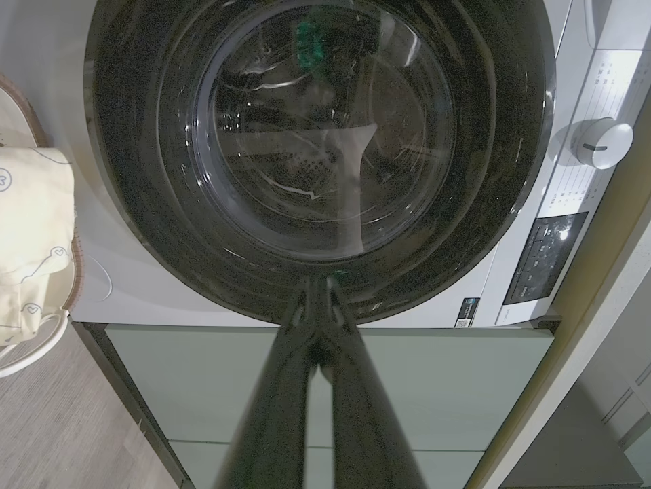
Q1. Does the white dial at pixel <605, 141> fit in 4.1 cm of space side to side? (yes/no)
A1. no

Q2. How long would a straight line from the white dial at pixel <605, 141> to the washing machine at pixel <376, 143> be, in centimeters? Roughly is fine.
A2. about 24 cm

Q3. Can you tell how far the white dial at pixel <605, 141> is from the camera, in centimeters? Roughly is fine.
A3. about 34 cm

